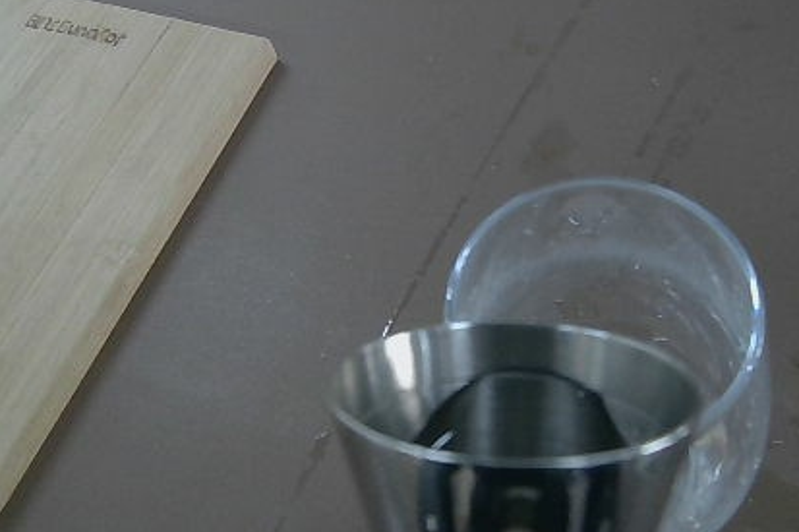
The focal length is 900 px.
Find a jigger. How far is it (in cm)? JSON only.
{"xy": [527, 476], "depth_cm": 13.7}
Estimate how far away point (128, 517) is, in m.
0.38
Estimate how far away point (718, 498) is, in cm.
20.2
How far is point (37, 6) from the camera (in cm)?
53.5
